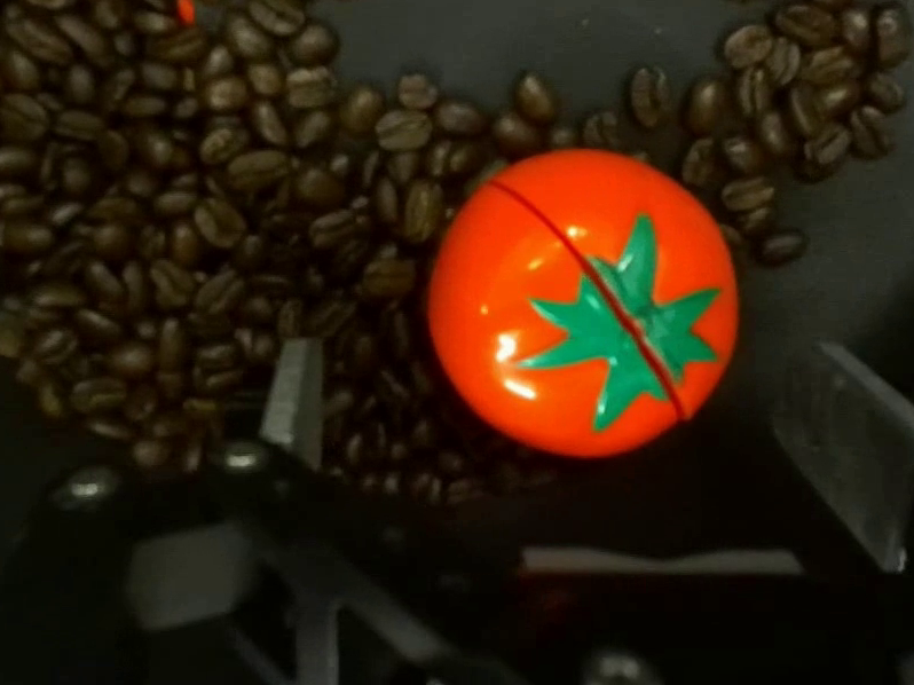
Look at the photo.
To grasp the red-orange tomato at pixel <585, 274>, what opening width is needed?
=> 2.3 inches
